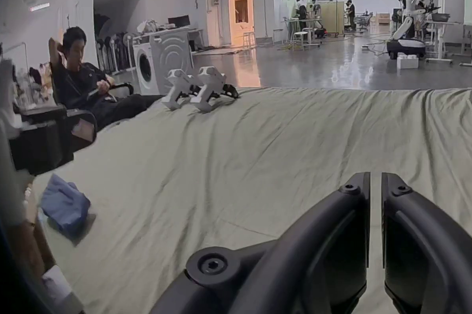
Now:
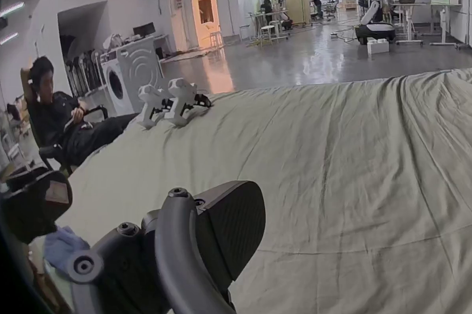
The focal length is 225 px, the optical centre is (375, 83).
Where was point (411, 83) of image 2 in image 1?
[437, 97]
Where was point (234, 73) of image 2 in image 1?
[262, 74]
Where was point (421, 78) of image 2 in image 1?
[447, 93]
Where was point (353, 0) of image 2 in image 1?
[387, 16]
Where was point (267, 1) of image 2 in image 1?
[302, 8]
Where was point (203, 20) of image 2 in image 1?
[238, 20]
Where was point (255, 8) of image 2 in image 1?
[290, 13]
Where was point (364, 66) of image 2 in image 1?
[392, 79]
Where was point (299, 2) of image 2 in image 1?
[333, 12]
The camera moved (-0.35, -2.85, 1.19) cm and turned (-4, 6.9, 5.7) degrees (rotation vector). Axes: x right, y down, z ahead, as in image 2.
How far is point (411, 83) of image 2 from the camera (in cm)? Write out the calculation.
Same point in image 1: (437, 97)
Lens distortion: small
Corrected for the turn = (437, 97) rotated by (4, -6.9, -5.7) degrees = (409, 76)
Disparity in y = 76 - 83 = -7 px, too small to triangulate
Estimated depth ≈ 93.1 cm
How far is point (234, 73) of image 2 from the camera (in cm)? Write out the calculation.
Same point in image 1: (262, 74)
Lens distortion: too large to triangulate
Estimated depth ≈ 320.4 cm
